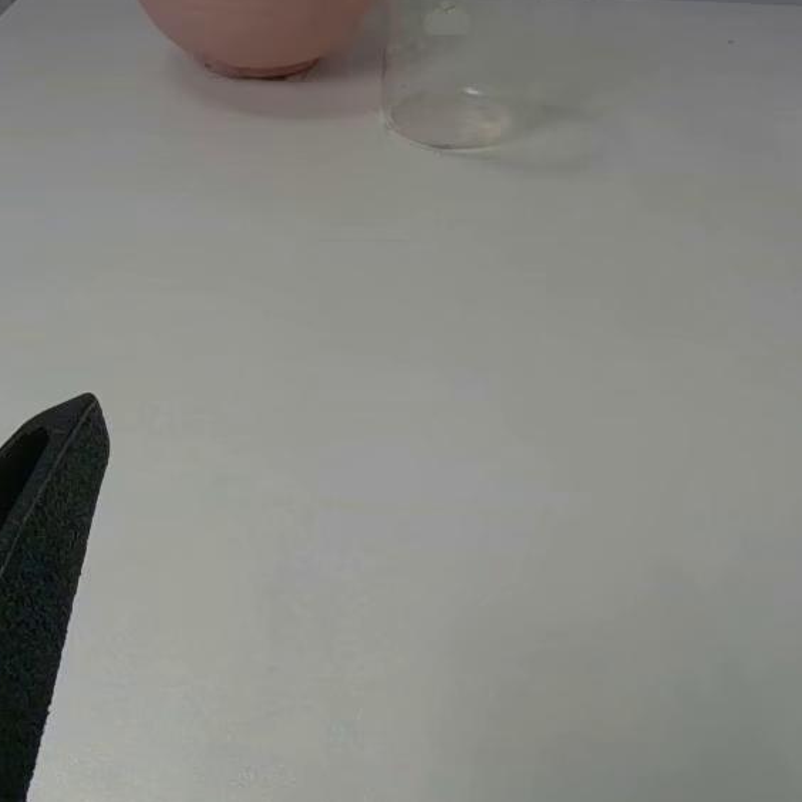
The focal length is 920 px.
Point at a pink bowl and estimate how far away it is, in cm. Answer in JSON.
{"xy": [260, 7], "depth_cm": 45.8}
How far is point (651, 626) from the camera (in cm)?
25.4
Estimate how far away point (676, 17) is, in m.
0.577
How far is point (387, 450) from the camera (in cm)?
30.2
